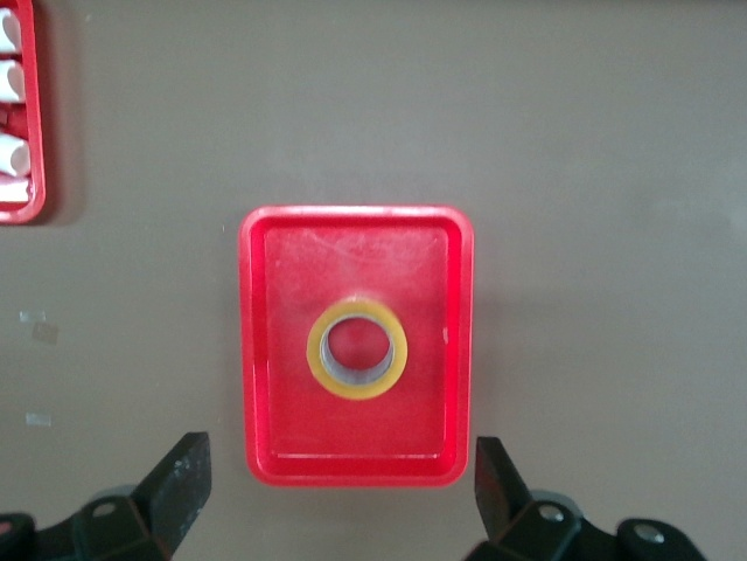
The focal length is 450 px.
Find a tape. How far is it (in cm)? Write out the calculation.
Position in the image: (341, 380)
Opposite edges: (357, 298), (357, 399)
Size in pixels = 399 − 298 = 101 px
Actual size ≈ 11.3 cm
Distance from the camera = focal length × actual size / size in pixels = 450 × 11.3 / 101 = 50.3 cm
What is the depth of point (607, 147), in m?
0.523
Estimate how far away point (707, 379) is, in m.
0.553
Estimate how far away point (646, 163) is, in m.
0.525
